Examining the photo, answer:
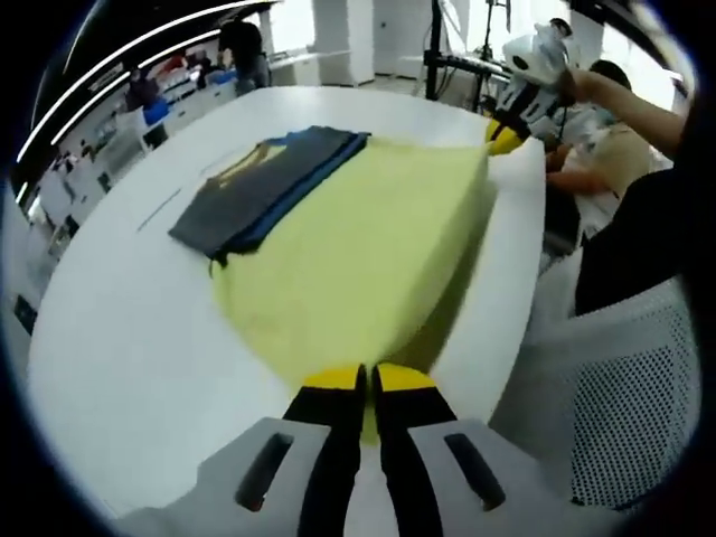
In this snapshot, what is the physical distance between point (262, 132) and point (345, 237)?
1.296 feet

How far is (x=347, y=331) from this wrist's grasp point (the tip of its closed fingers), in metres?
0.064

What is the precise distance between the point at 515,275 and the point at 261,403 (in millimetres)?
263

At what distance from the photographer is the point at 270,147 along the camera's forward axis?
375mm

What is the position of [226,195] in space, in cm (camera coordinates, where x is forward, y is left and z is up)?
(29.6, 20.9, 10.0)

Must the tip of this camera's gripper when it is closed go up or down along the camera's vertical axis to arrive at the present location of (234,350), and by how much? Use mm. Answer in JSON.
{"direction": "down", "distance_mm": 27}

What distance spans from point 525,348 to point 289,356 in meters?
0.209

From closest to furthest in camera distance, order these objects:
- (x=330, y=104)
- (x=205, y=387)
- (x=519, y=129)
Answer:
(x=205, y=387)
(x=519, y=129)
(x=330, y=104)

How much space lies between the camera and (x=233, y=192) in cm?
29.8

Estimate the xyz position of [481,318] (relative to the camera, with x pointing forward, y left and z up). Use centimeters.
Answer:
(18.9, -10.0, -4.9)

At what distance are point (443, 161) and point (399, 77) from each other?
489.5 cm

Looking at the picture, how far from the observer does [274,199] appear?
0.277 metres

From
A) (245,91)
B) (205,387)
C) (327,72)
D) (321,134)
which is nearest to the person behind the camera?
(205,387)

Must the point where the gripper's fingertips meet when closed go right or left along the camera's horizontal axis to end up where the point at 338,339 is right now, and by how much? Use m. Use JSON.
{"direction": "left", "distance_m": 0.021}

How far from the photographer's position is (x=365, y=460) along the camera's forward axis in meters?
0.127

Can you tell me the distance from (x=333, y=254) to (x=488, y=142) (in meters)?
0.241

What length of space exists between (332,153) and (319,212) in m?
0.128

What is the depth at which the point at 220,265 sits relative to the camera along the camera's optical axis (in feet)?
0.728

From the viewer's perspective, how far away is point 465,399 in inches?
5.95

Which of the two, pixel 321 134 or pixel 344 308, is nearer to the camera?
pixel 344 308

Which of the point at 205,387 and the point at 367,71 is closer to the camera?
the point at 205,387

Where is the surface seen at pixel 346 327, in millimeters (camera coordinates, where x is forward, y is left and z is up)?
(188, 18, -52)

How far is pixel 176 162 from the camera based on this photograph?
424 mm

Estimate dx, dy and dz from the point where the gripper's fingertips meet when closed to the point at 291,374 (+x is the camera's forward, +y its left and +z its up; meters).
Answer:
(0.042, 0.058, -0.037)

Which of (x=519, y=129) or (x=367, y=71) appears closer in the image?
(x=519, y=129)

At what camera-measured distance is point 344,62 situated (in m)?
2.846

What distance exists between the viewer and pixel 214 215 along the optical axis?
0.890 feet
